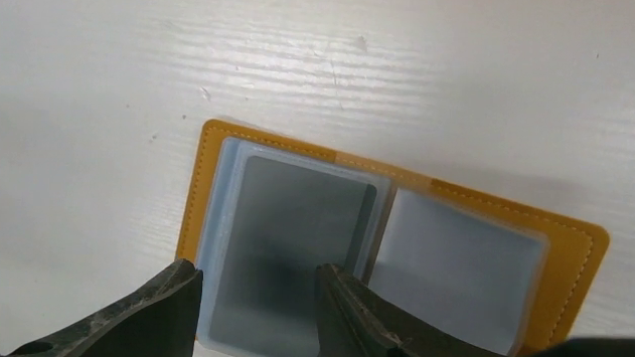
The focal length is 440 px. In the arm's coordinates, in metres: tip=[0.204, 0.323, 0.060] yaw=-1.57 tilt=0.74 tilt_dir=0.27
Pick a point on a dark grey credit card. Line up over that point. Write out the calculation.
Dark grey credit card: at (303, 207)
Going straight down, the gripper lands at: (276, 251)
Gap right in the image ≈ 0.011 m
Gap up in the image ≈ 0.019 m
Image right, in the arm's axes = (cos(yaw), sin(yaw)) = (cos(-1.57), sin(-1.57)) = (0.001, -1.000)
Image up, in the arm's axes = (-sin(yaw), cos(yaw)) = (1.000, 0.001)
Move = gap right × image right + gap up × image up = 0.011 × (0.001, -1.000) + 0.019 × (1.000, 0.001) = (0.019, -0.011) m
New position = tip + move = (0.204, 0.323) + (0.019, -0.011) = (0.223, 0.312) m
Length of the move = √(0.019² + (-0.011)²) = 0.022 m
Lined up already (within 0.02 m)? 0.022 ≥ 0.02, so no
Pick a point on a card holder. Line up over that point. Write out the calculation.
Card holder: at (194, 187)
Going straight down, the gripper lands at: (276, 251)
Gap right in the image ≈ -0.042 m
Gap up in the image ≈ 0.025 m
Image right, in the arm's axes = (cos(yaw), sin(yaw)) = (cos(-1.57), sin(-1.57)) = (0.001, -1.000)
Image up, in the arm's axes = (-sin(yaw), cos(yaw)) = (1.000, 0.001)
Move = gap right × image right + gap up × image up = -0.042 × (0.001, -1.000) + 0.025 × (1.000, 0.001) = (0.025, 0.042) m
New position = tip + move = (0.204, 0.323) + (0.025, 0.042) = (0.229, 0.365) m
Length of the move = √(0.025² + 0.042²) = 0.049 m
Lined up already (within 0.02 m)? 0.049 ≥ 0.02, so no
